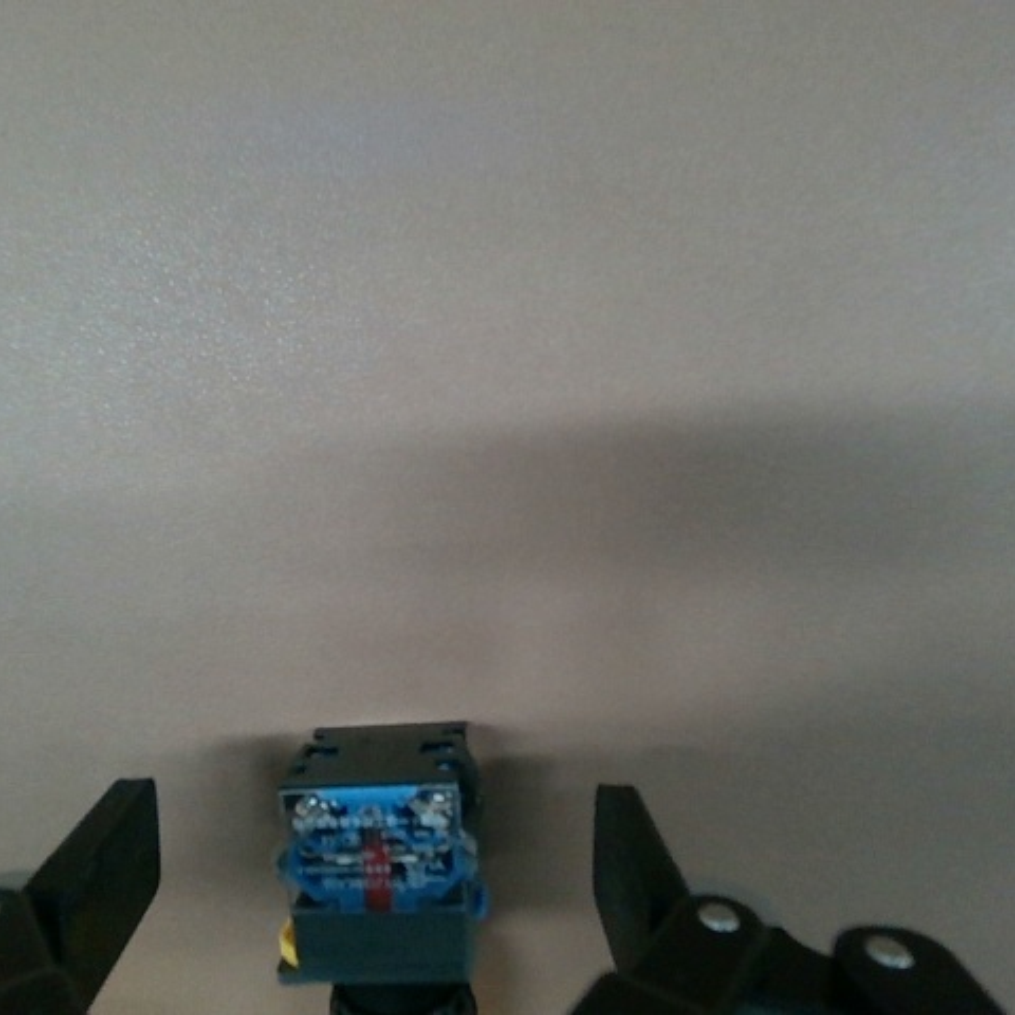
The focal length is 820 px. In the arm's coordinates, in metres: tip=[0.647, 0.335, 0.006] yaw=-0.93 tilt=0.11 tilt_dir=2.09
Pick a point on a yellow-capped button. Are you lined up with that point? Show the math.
Yellow-capped button: pixel (377, 859)
Where the gripper would land: (382, 808)
Offset right in the image ≈ 0.002 m
Offset up in the image ≈ 0.001 m
Image right, in the arm's axes = (cos(yaw), sin(yaw)) = (cos(-0.93), sin(-0.93)) = (0.598, -0.802)
Image up, in the arm's axes = (-sin(yaw), cos(yaw)) = (0.802, 0.598)
Move = offset right × image right + offset up × image up = 0.002 × (0.598, -0.802) + 0.001 × (0.802, 0.598) = (0.002, -0.001) m
Target = tip + move = (0.647, 0.335) + (0.002, -0.001) = (0.649, 0.334) m
Length of the move = √(0.002² + (-0.001)²) = 0.002 m
Lined up (within 0.02 m)? 0.002 < 0.02, so yes
